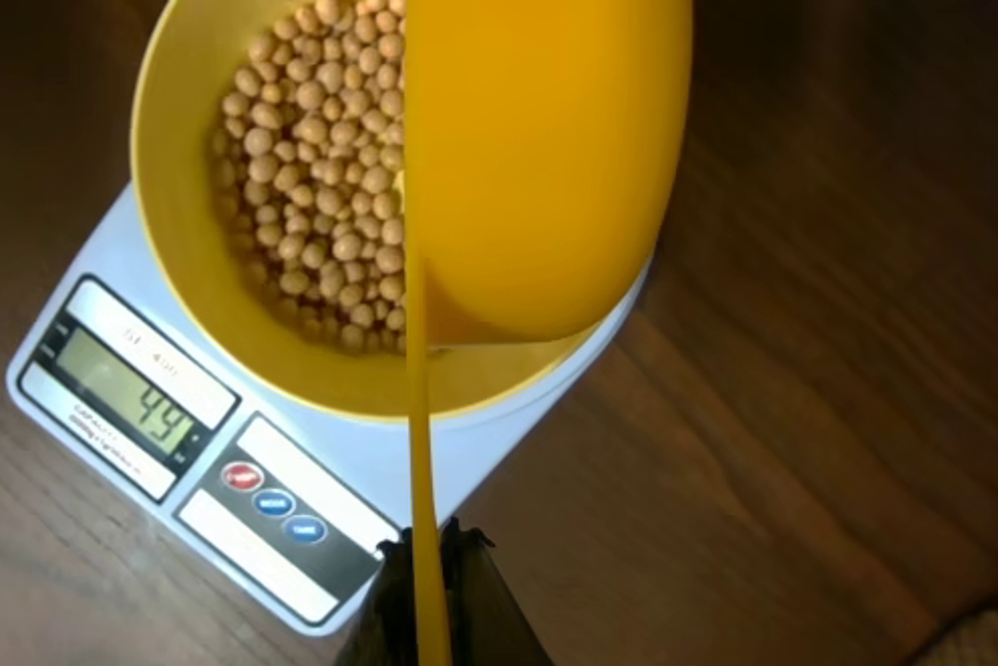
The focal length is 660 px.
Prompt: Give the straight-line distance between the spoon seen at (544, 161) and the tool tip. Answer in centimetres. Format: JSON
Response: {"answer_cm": 6.6}

